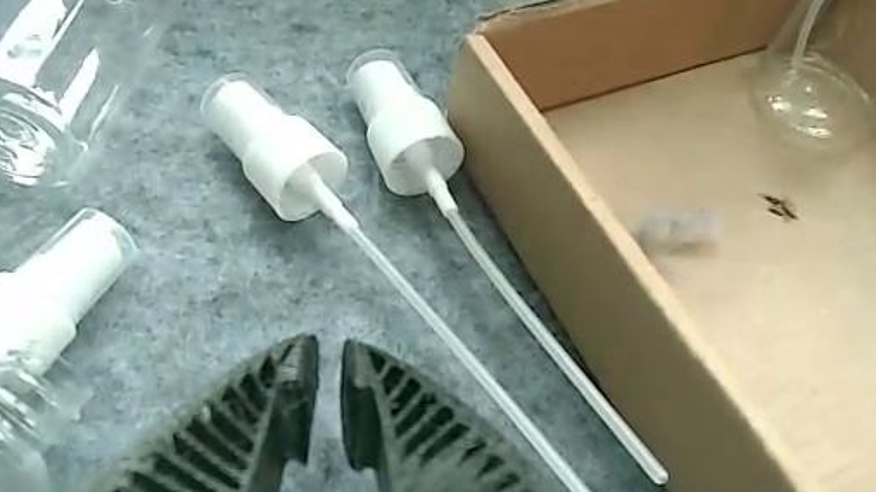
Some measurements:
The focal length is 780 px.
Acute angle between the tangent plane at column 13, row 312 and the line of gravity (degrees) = 75
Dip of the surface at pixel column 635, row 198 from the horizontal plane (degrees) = 2
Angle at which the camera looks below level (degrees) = 56
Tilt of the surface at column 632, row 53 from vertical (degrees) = 8
